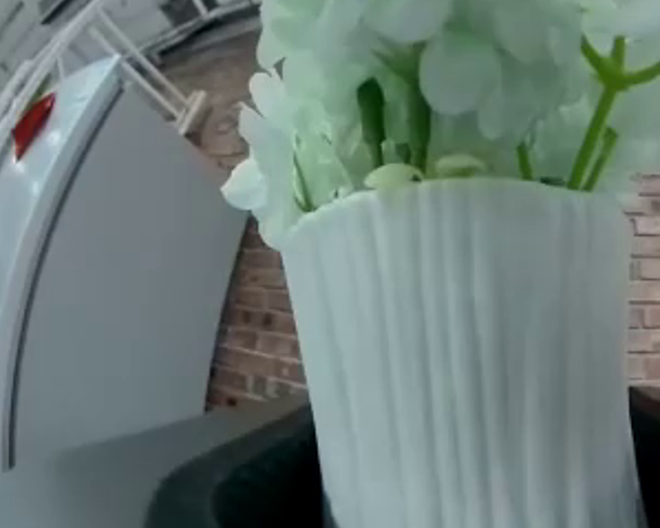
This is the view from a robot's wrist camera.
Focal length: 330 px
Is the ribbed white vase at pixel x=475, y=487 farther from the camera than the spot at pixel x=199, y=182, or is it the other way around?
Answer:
the spot at pixel x=199, y=182
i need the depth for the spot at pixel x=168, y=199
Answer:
80.8 centimeters
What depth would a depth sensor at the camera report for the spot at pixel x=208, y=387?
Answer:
103.2 centimeters
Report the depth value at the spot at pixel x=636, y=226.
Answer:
56.5 centimeters
